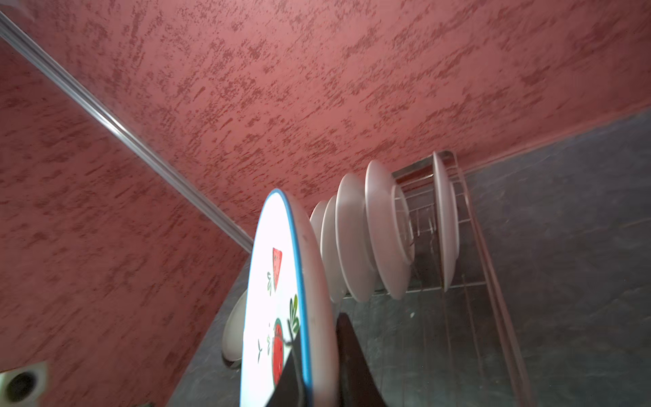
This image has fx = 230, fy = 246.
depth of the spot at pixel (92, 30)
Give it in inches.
21.2
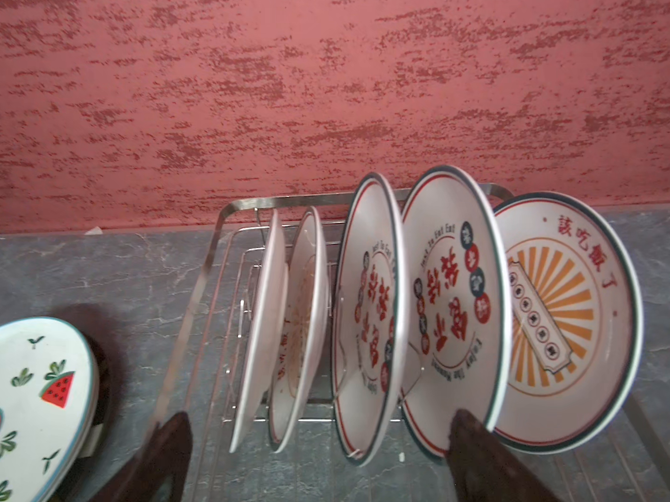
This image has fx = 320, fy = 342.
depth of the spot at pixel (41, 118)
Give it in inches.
14.9
